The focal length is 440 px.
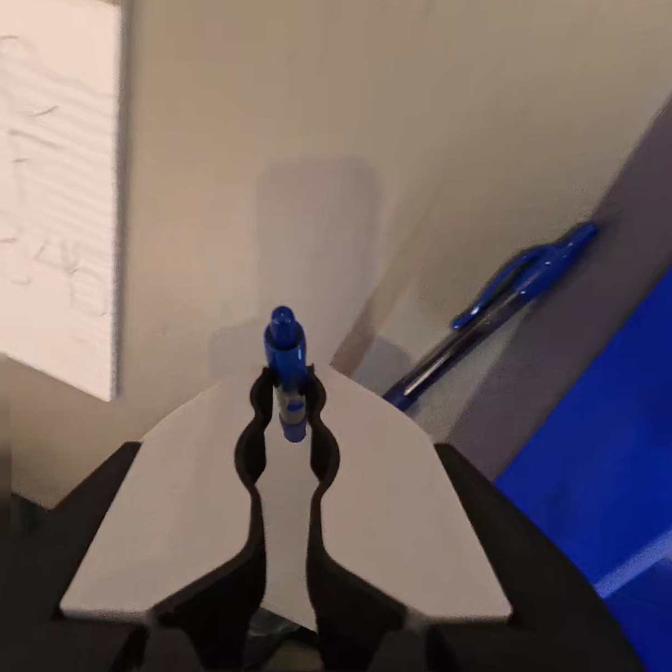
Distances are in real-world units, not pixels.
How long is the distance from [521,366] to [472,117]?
95 millimetres

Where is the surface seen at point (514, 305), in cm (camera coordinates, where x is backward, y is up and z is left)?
(-17.5, 0.8, -6.4)

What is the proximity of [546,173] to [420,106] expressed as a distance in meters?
0.047

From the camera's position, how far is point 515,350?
7.58 inches

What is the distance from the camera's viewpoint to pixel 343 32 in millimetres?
162

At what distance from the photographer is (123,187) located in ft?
0.652

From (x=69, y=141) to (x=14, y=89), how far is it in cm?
2.8

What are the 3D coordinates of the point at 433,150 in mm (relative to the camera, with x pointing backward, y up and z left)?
(-170, 61, -32)

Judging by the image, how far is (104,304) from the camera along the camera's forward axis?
0.735 ft

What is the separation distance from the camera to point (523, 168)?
16.7 centimetres

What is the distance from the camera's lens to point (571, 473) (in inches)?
5.93

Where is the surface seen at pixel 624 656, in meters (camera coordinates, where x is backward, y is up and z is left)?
(-0.057, -0.043, -0.037)

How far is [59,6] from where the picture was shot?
17.2 centimetres

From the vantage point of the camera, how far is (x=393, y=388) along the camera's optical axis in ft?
0.670

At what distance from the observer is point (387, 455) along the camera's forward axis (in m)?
0.090
